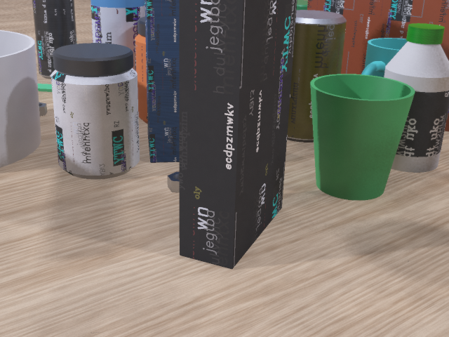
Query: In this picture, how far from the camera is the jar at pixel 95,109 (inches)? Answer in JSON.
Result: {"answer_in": 18.5}
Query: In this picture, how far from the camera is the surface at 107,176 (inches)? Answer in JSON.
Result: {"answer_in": 19.6}
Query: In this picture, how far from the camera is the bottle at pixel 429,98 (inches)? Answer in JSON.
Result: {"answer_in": 20.0}
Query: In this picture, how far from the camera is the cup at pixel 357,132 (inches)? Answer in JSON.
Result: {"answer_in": 17.6}
